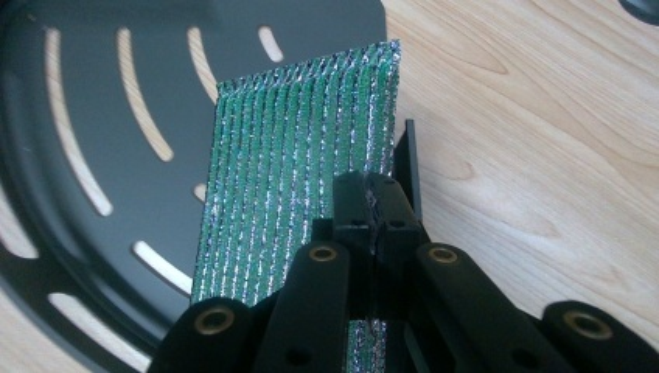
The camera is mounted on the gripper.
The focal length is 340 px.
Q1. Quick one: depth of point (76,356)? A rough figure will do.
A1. Its depth is about 0.12 m.

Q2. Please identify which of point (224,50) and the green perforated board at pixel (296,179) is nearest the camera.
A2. Looks like the green perforated board at pixel (296,179).

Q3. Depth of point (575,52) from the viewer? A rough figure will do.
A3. Somewhere near 0.19 m.

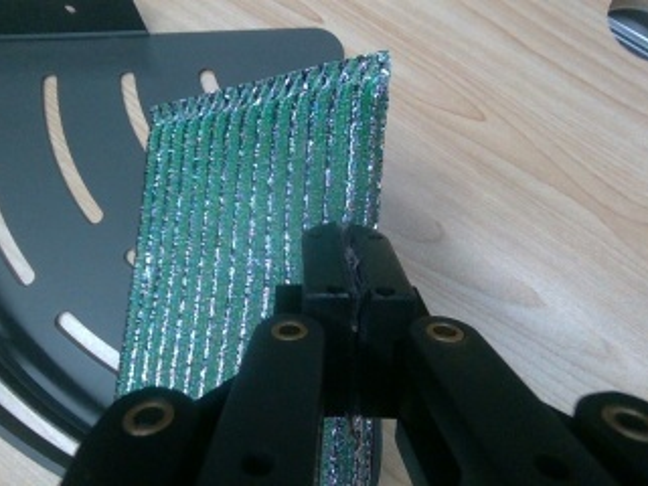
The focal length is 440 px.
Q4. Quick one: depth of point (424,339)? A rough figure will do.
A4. Its depth is about 0.07 m.

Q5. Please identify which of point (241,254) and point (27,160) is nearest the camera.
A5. Looks like point (241,254).

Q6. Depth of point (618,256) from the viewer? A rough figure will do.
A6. Somewhere near 0.21 m.

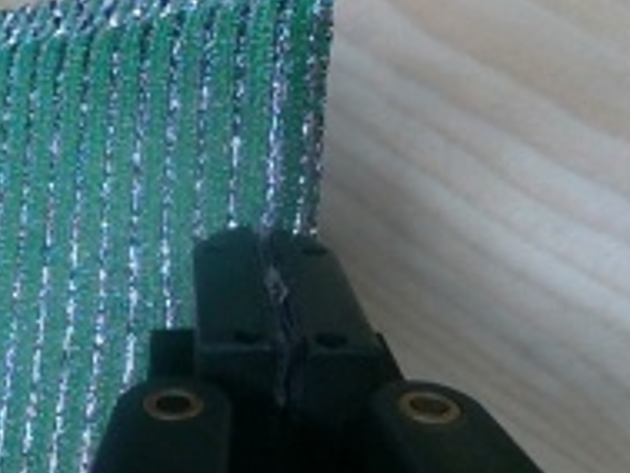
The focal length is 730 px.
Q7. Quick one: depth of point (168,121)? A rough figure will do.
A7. Its depth is about 0.13 m.

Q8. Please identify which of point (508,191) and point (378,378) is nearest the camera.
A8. Looks like point (378,378).

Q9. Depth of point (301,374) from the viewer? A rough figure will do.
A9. Somewhere near 0.08 m.

